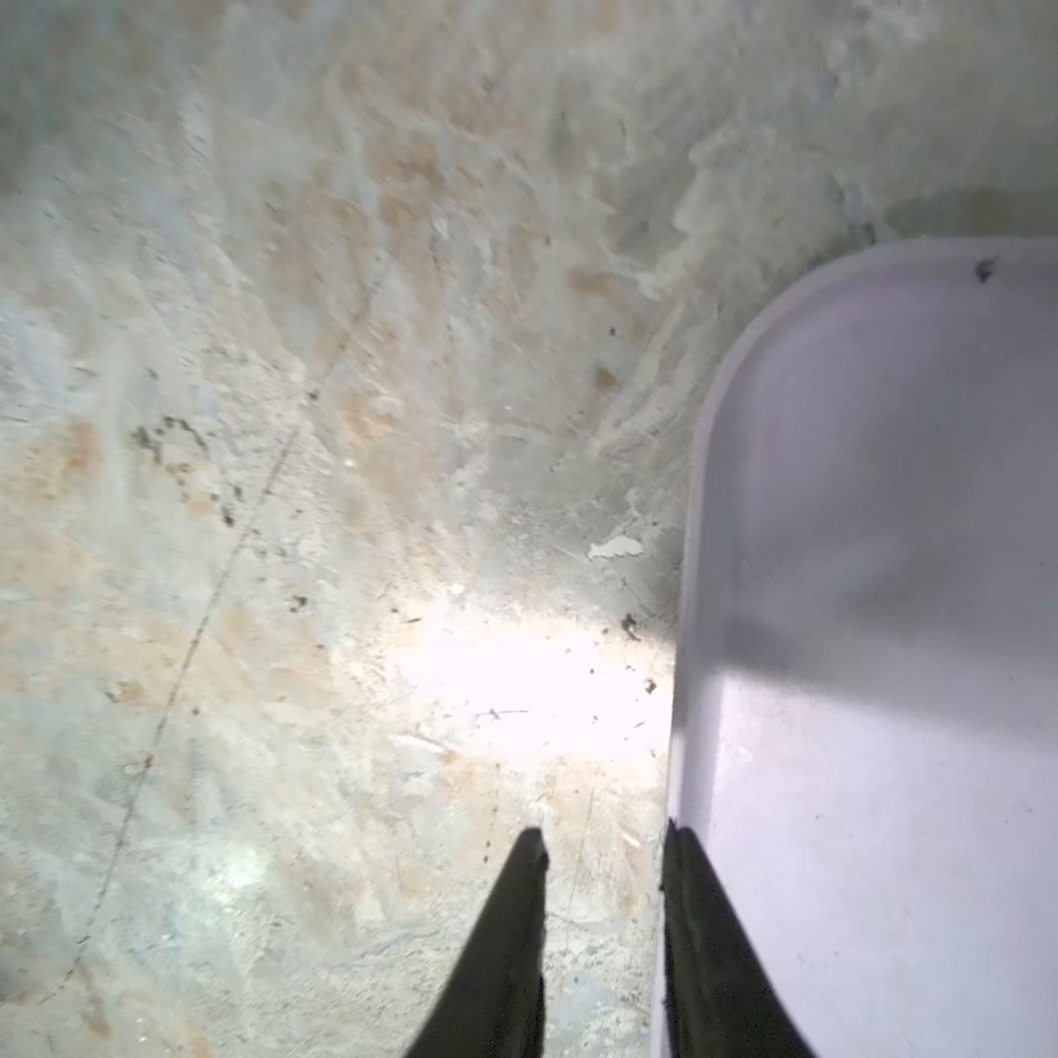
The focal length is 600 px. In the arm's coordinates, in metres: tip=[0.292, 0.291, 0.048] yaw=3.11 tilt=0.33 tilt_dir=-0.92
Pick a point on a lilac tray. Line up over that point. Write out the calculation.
Lilac tray: at (1016, 642)
Where the gripper would land: (633, 721)
Error right in the image ≈ 0.072 m
Error up in the image ≈ 0.024 m
Image right, in the arm's axes = (cos(yaw), sin(yaw)) = (cos(3.11), sin(3.11)) = (-1.000, 0.032)
Image up, in the arm's axes = (-sin(yaw), cos(yaw)) = (-0.032, -1.000)
Move = error right × image right + error up × image up = 0.072 × (-1.000, 0.032) + 0.024 × (-0.032, -1.000) = (-0.073, -0.022) m
Goal = tip + move = (0.292, 0.291) + (-0.073, -0.022) = (0.219, 0.269) m
Length of the move = √((-0.073)² + (-0.022)²) = 0.076 m
Lined up before the move (within 0.02 m)? 0.076 ≥ 0.02, so no
